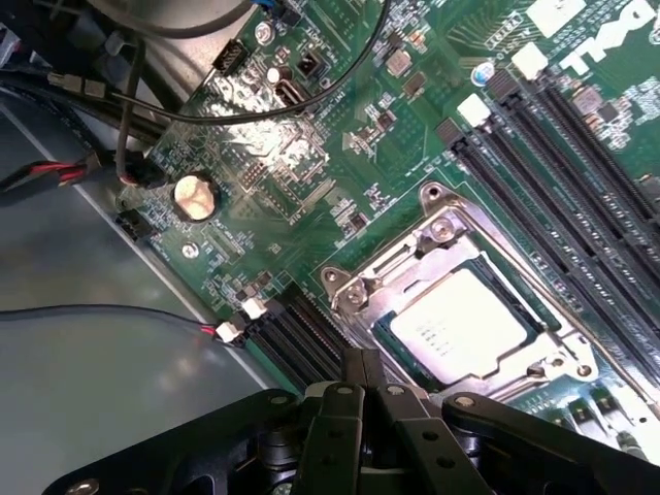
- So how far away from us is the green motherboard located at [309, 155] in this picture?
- ~0.167 m
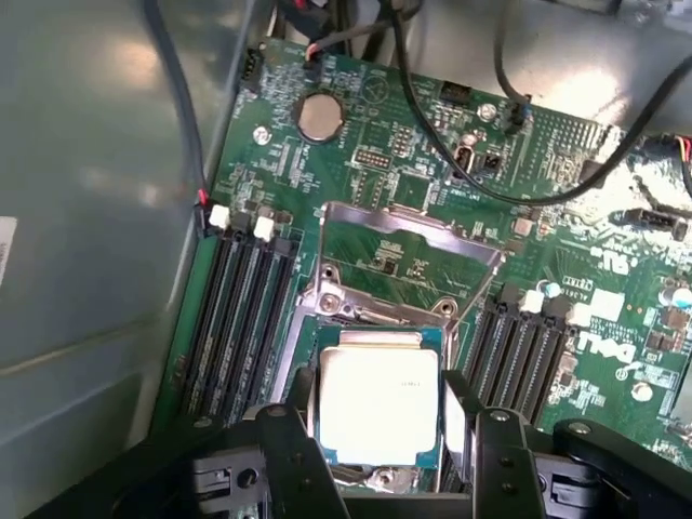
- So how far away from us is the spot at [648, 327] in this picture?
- ~0.187 m
